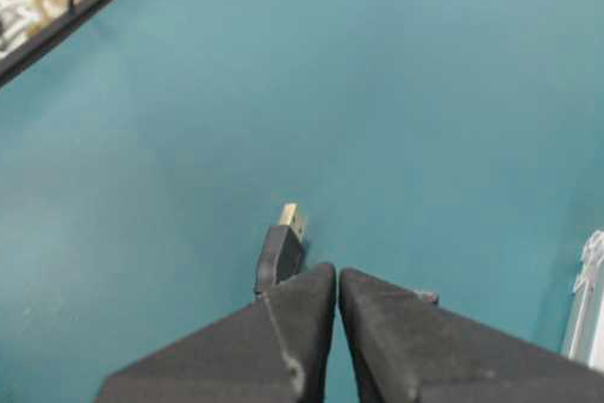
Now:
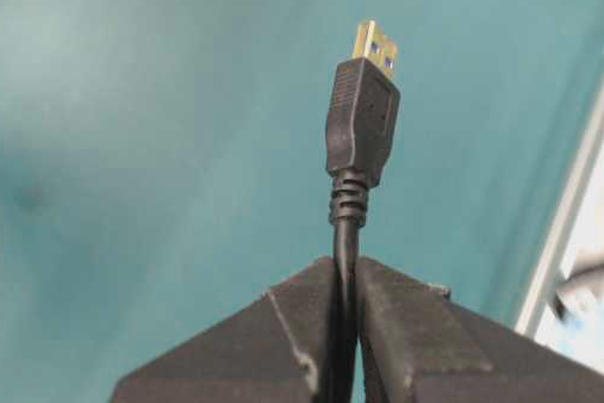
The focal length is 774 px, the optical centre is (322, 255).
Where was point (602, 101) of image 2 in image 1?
[576, 329]
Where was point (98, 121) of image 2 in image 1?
[78, 332]
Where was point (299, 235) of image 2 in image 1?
out of view
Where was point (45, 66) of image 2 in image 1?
[30, 278]
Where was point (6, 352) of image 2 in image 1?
out of view
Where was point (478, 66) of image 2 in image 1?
[454, 294]
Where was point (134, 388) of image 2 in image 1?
on the gripper
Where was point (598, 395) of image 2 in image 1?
on the gripper
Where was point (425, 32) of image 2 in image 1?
[403, 263]
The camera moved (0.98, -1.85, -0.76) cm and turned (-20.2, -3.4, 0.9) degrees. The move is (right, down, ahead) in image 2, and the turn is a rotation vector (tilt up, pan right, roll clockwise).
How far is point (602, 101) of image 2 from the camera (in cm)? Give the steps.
Match in image 1: (576, 329)
Lens distortion: small
Without the rotation = (576, 329) rotated by (20.2, 3.4, -0.9) degrees = (636, 45)
Disparity in y = 45 - 101 = -56 px
Pixels from centre = 45 - 255 = -210 px
Depth = (focal length * move down - pixels from centre * move ahead) / disparity = (774 * (-1.85) - (-210) * (-0.76)) / (-56) = (-1431.9 - 159.6) / (-56) = -1591.5 / (-56) = 28.4 cm
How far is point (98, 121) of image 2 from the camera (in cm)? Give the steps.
Match in image 1: (78, 332)
Lens distortion: small
Without the rotation = (78, 332) rotated by (20.2, 3.4, -0.9) degrees = (121, 59)
Disparity in y = 59 - 121 = -62 px
Pixels from centre = 59 - 255 = -196 px
Depth = (focal length * move down - pixels from centre * move ahead) / disparity = (774 * (-1.85) - (-196) * (-0.76)) / (-62) = (-1431.9 - 148.96) / (-62) = -1580.86 / (-62) = 25.5 cm
